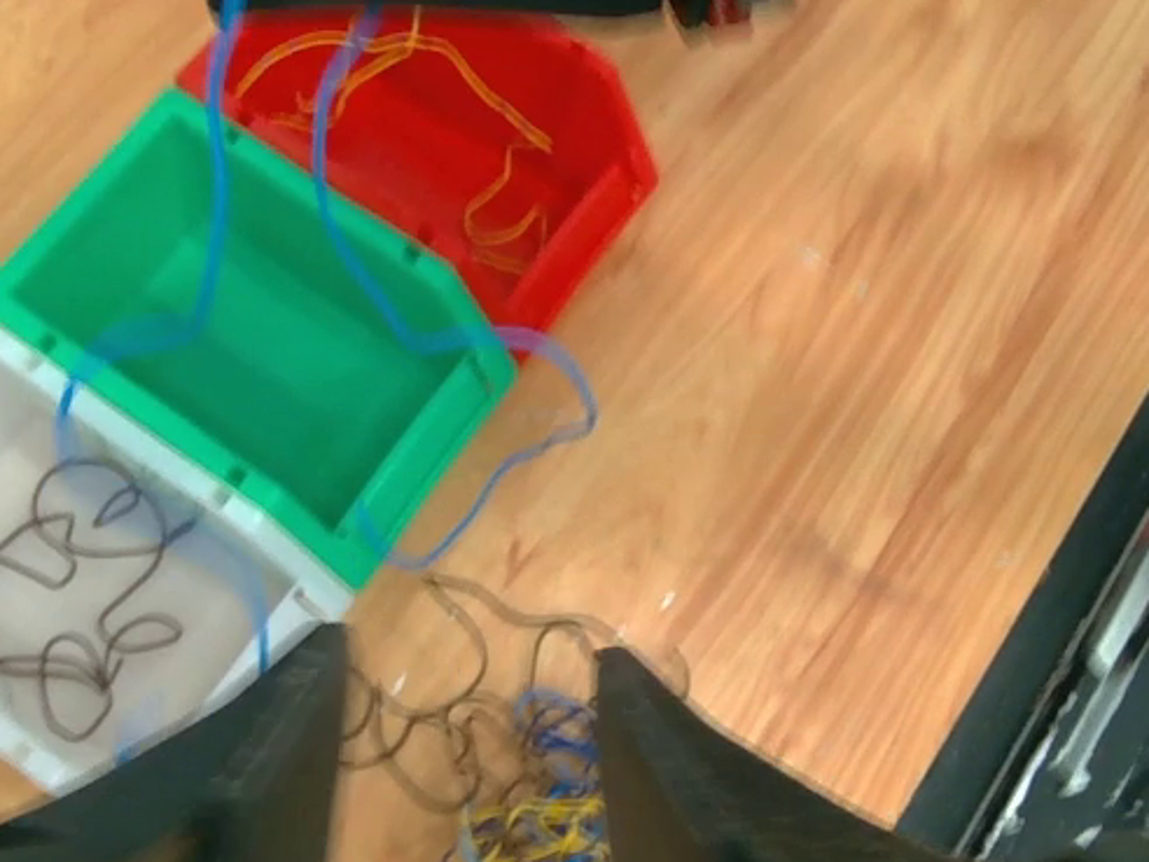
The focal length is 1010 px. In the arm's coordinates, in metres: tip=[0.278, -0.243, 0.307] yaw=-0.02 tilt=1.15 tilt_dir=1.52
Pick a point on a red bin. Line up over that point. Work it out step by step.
Red bin: at (489, 150)
Where the gripper would land: (437, 760)
Gap right in the image ≈ 0.017 m
Gap up in the image ≈ 0.288 m
Image right, in the arm's axes = (cos(yaw), sin(yaw)) = (cos(-0.02), sin(-0.02)) = (1.000, -0.020)
Image up, in the arm's axes = (-sin(yaw), cos(yaw)) = (0.020, 1.000)
Move = gap right · image right + gap up · image up = 0.017 · (1.000, -0.020) + 0.288 · (0.020, 1.000) = (0.023, 0.288) m
Target = tip + move = (0.278, -0.243) + (0.023, 0.288) = (0.301, 0.045) m
Distance to move = √(0.023² + 0.288²) = 0.289 m
Already lined up (within 0.02 m)? 0.289 ≥ 0.02, so no
